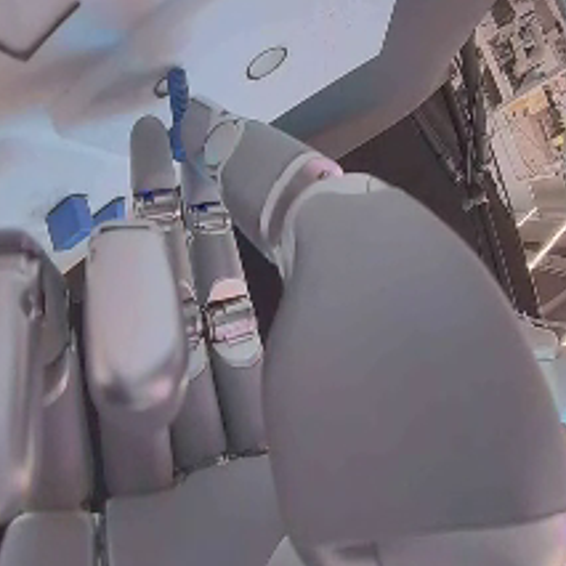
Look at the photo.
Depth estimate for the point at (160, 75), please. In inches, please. Depth: 5 in.
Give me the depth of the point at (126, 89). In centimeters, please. 12 cm, roughly.
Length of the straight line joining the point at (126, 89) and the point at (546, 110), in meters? Best guess: 3.53 m.
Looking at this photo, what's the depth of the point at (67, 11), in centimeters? Close to 6 cm.
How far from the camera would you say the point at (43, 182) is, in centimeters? Maybe 14 cm.
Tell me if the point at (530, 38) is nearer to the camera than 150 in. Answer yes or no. yes
